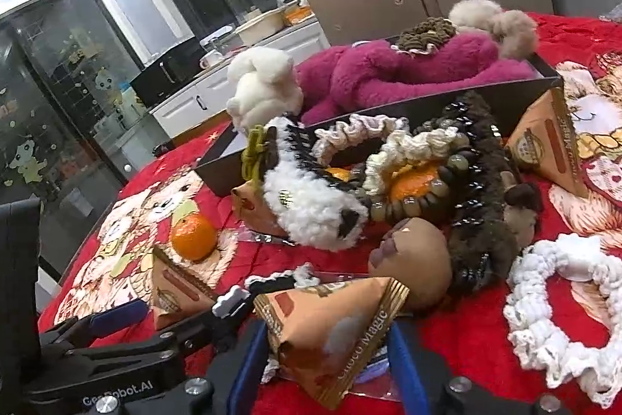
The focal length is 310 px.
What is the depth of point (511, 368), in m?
0.097
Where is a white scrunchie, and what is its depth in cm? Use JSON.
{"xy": [526, 301], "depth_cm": 9.9}
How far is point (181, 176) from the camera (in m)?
0.405
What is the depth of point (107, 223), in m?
0.435
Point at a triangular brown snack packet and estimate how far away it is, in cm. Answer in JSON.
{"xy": [327, 331], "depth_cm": 10.0}
